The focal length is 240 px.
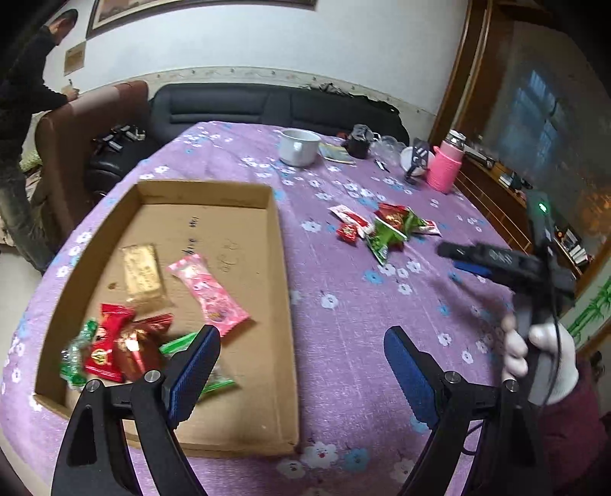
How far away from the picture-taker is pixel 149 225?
0.844 ft

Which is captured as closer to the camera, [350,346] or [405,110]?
[350,346]

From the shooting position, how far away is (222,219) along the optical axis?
29.3 centimetres

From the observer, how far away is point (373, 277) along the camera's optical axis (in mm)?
277

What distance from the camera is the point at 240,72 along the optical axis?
3.980 feet

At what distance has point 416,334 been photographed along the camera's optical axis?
227 mm

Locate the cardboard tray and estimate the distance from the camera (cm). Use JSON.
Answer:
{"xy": [283, 305], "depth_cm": 18.5}

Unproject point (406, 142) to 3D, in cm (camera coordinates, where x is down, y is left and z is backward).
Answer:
(-91.0, -79.6, -147.7)

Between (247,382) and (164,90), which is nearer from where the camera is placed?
(247,382)

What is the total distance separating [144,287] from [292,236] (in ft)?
0.612

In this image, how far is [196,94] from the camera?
3.680 ft

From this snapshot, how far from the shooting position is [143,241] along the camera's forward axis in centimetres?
23.6

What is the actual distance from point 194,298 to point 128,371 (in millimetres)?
95

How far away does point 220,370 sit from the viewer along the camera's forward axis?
0.526 ft

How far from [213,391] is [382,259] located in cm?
24.9

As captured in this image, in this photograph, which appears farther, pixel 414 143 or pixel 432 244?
pixel 414 143

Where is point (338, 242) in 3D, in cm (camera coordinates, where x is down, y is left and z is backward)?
(-2.8, -5.0, -30.9)

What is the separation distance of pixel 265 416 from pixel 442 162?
0.672 meters
